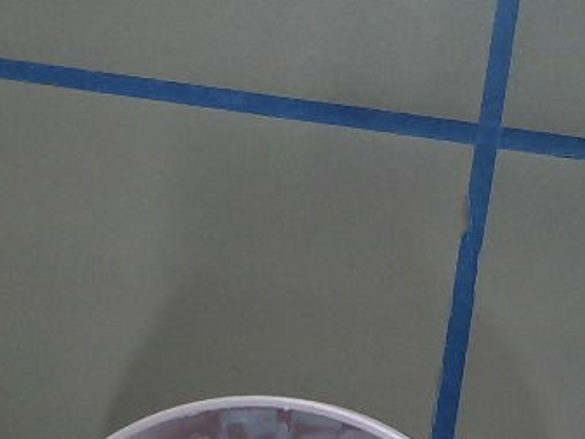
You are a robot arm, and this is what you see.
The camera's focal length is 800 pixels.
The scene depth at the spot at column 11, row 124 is 40.5 centimetres.
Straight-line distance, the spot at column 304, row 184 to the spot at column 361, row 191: 2.7 centimetres.
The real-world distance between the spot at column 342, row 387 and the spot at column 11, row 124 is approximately 20.5 centimetres.
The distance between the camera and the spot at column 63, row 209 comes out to 39.8 centimetres.
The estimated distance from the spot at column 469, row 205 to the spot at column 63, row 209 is 19.4 centimetres.
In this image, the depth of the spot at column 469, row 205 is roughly 36.0 centimetres.
